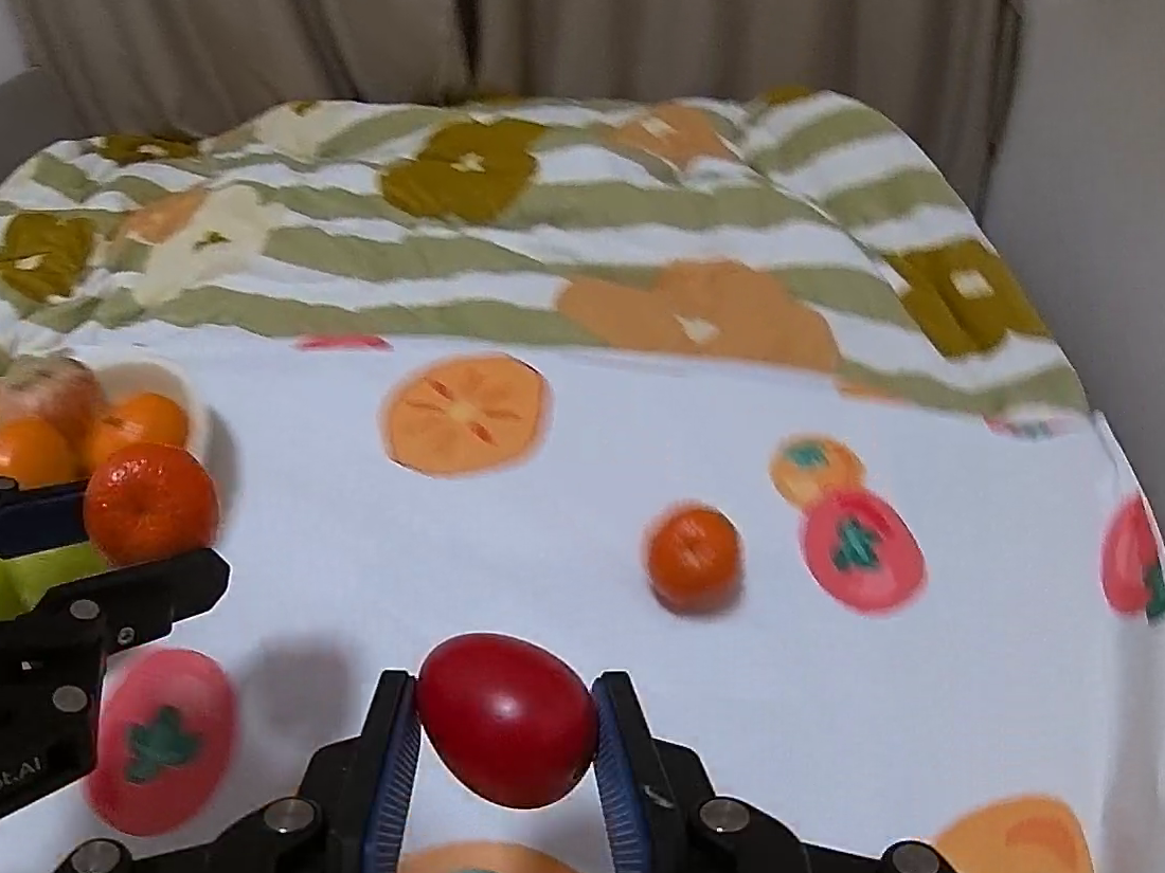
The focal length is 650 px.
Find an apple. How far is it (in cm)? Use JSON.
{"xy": [505, 712], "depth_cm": 10.3}
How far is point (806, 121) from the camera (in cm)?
77.9
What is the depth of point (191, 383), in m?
0.31
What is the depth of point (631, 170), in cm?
72.7
